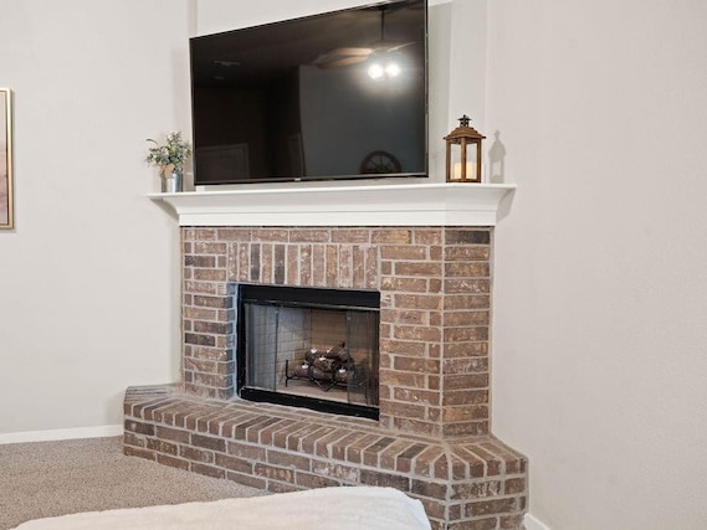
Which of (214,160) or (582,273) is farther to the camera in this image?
(214,160)

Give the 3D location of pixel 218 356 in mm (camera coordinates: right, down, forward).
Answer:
(-695, 471, 3344)

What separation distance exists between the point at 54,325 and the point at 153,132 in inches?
46.6

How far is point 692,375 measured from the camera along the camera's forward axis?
5.37 feet

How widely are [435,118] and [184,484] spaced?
2.00m

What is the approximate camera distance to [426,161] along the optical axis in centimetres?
281

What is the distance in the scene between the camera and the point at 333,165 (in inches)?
119

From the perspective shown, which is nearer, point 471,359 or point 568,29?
point 568,29

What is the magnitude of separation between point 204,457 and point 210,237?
1089mm

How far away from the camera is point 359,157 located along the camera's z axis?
9.67 ft

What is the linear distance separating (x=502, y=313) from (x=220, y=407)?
1.46 metres

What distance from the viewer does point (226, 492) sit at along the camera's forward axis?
285 cm

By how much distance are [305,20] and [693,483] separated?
2434 millimetres

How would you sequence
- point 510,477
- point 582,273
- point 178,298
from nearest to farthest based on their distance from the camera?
point 582,273, point 510,477, point 178,298

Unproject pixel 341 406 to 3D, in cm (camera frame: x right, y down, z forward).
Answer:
(-6, 68, 312)

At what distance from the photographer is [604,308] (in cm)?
201

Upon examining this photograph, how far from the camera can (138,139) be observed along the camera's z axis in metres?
3.57

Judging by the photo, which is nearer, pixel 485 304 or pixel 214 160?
pixel 485 304

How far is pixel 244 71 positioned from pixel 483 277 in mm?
1552

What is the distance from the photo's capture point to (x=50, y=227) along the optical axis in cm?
349

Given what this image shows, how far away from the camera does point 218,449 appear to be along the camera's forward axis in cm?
299

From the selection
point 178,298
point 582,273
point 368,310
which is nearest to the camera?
point 582,273

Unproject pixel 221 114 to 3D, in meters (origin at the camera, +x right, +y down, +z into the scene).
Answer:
(-0.67, -0.76, 3.31)
